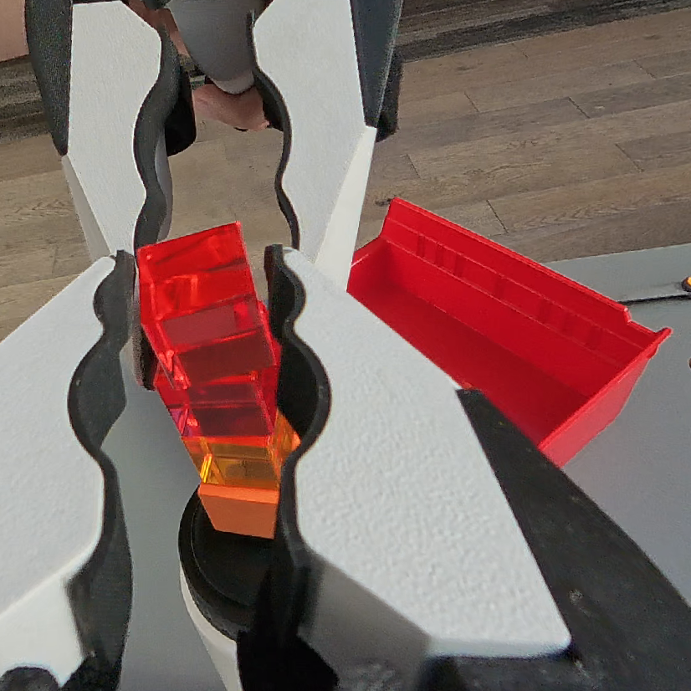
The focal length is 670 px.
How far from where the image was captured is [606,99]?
8.113ft

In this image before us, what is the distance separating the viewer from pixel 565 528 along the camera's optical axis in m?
0.08

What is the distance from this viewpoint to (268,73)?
16.3cm

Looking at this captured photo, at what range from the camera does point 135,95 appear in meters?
0.16

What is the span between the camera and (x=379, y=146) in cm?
236.6

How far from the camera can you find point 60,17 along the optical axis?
0.528ft

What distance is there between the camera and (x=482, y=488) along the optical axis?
0.09m

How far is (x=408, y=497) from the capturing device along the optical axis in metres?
0.08

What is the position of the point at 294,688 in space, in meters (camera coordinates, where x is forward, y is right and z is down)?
(0.224, -0.020, 0.109)

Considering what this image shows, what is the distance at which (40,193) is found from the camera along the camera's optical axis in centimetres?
229.3

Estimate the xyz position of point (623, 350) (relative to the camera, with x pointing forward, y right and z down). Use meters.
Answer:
(0.603, 0.211, 0.000)

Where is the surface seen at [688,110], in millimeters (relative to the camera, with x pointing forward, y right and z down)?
(2388, 1041, -767)
